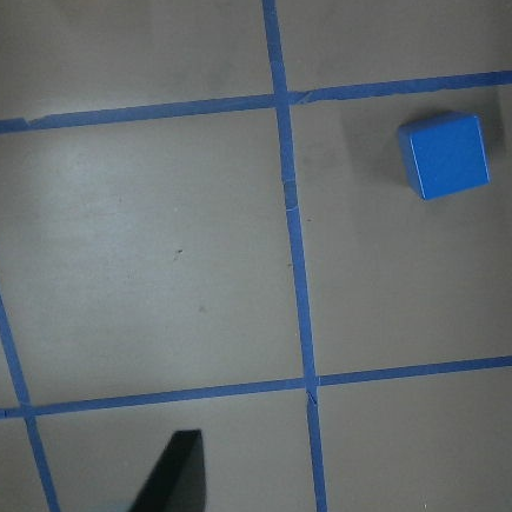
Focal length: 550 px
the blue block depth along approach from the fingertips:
9.0 inches
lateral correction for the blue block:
right
